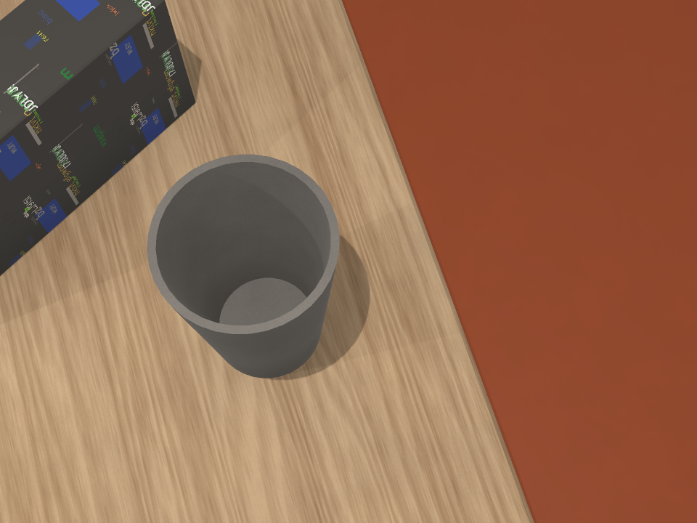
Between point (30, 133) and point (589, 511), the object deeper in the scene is point (589, 511).
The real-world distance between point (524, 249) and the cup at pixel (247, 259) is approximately 41 inches.
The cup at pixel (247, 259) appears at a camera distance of 18 inches.
